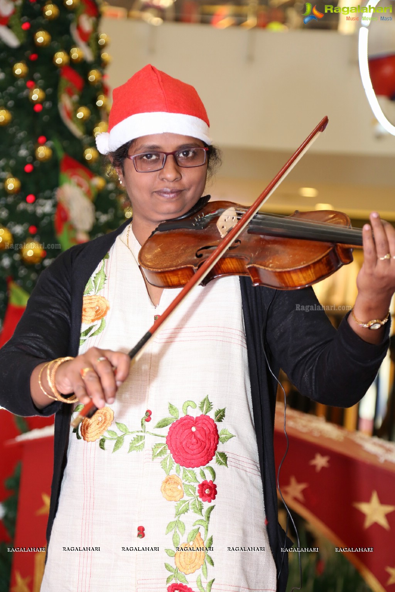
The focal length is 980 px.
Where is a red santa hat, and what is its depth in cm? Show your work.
Pixel: (154, 110)
Edges: (97, 135), (201, 101)
Size in the image = sqrt((201 - 97)^2 + (135 - 101)^2) = 109 px
True size ≈ 21.1 cm
Depth = focal length * true size / size in the image = 980 * 21.1 / 109 = 189.7 cm
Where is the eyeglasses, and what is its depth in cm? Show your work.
Pixel: (161, 157)
Edges: (133, 163), (205, 155)
Size in the image = sqrt((205 - 133)^2 + (163 - 155)^2) = 72 px
True size ≈ 13.5 cm
Depth = focal length * true size / size in the image = 980 * 13.5 / 72 = 183.8 cm
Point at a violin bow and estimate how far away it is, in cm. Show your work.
Pixel: (213, 256)
Edges: (73, 426), (327, 118)
Size in the image = sqrt((327 - 73)^2 + (426 - 118)^2) = 399 px
True size ≈ 68.2 cm
Depth = focal length * true size / size in the image = 980 * 68.2 / 399 = 167.5 cm
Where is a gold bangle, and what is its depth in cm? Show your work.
Pixel: (53, 379)
Edges: (54, 360), (62, 402)
Size in the image = sqrt((62 - 54)^2 + (402 - 360)^2) = 43 px
True size ≈ 6.8 cm
Depth = focal length * true size / size in the image = 980 * 6.8 / 43 = 155.0 cm
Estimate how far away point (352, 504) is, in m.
2.526
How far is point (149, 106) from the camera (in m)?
1.863
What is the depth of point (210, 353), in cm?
172.3
